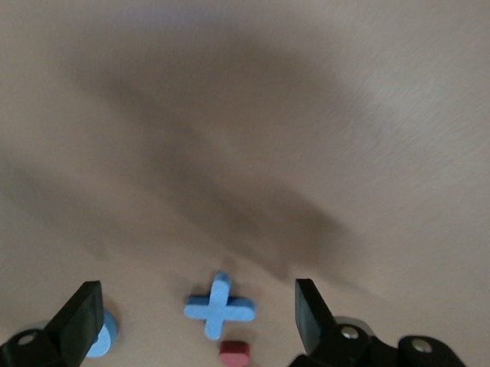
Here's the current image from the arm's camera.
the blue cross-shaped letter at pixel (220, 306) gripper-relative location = 1.1 cm right, 1.7 cm down and 0.8 cm forward.
